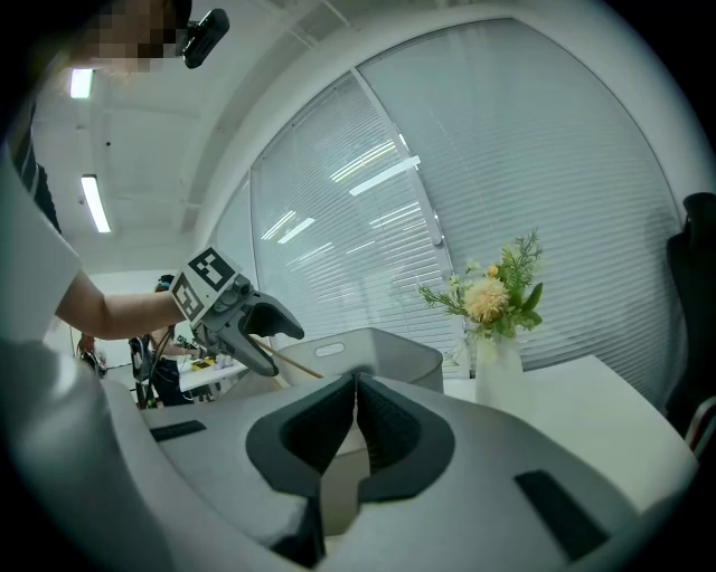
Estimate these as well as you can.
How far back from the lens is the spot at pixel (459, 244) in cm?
46.1
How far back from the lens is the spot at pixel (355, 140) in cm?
62.5
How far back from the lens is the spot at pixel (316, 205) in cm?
76.5
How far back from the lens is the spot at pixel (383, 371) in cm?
40.4
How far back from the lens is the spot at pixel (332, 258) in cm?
72.4
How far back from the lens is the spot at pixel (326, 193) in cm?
72.8
